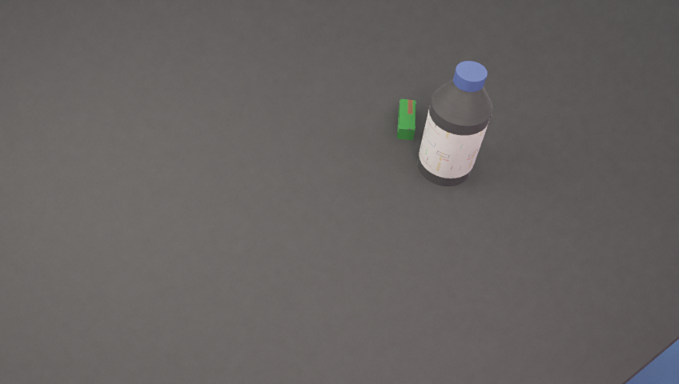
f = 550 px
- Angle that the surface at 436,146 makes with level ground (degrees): 90
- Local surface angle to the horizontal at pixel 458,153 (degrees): 90
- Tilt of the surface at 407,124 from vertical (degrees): 89
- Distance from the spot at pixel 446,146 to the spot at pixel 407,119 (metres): 0.098
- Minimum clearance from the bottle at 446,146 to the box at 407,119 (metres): 0.019
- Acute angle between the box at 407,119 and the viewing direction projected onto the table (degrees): 3
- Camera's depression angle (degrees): 53
